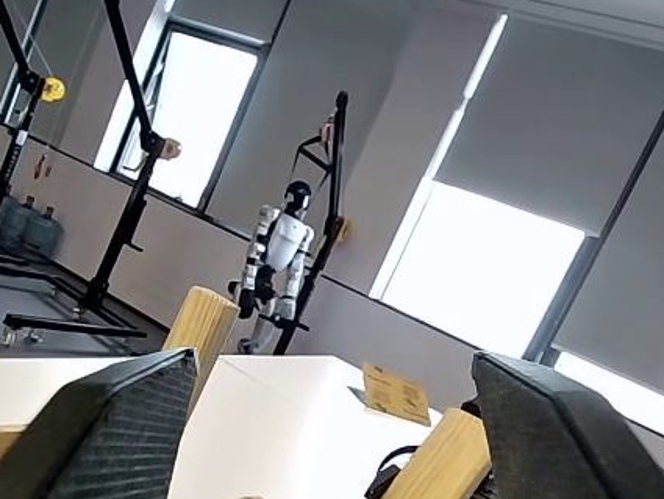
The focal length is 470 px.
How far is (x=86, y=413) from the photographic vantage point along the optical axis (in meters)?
0.063

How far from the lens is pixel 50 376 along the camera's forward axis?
0.631 metres

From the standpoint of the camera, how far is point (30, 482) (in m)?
0.051

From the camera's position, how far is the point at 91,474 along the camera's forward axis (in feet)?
0.195

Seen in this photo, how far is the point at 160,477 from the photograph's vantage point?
0.081 meters

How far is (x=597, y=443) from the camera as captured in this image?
0.058 m

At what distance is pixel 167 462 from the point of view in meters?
0.085

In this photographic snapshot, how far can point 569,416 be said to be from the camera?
6.3 cm

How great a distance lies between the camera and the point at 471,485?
0.754 feet
